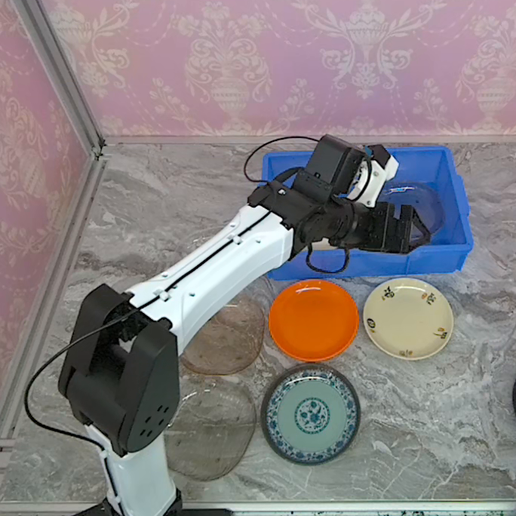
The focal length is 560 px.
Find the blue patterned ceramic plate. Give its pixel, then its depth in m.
(311, 415), 0.858 m
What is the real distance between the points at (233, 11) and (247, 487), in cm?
79.1
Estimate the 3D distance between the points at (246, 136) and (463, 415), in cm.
73.6
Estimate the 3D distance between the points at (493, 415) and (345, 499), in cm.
25.7
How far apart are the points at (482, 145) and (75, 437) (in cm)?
97.4
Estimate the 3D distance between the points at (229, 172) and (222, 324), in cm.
35.1
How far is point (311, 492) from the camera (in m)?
0.80
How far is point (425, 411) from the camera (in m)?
0.87
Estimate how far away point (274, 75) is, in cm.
114.0
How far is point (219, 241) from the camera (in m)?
0.56
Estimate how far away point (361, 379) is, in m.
0.90
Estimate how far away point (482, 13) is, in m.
1.03
